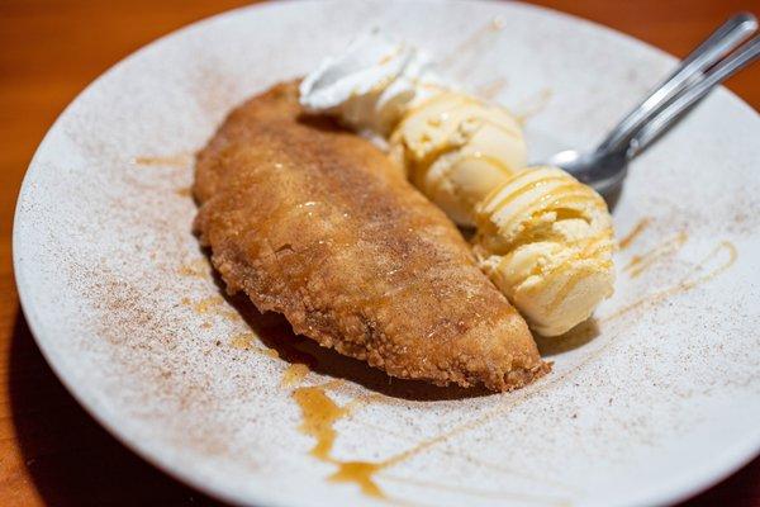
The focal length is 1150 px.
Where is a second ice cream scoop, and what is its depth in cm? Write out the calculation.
Position in the image: (547, 247)
Edges: (522, 171), (574, 325)
Size in the image = sqrt((574 - 522)^2 + (325 - 171)^2) = 163 px
Real size: about 5.6 cm
Depth = focal length * real size / size in the image = 1150 * 5.6 / 163 = 39.5 cm
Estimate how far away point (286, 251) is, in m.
0.39
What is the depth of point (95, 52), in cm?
54.1
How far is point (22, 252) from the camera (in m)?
0.36
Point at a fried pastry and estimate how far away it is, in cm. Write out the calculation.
Position in the image: (351, 250)
Edges: (212, 141), (523, 384)
Size in the image = sqrt((523 - 212)^2 + (384 - 141)^2) = 395 px
Real size: about 13.3 cm
Depth = focal length * real size / size in the image = 1150 * 13.3 / 395 = 38.7 cm
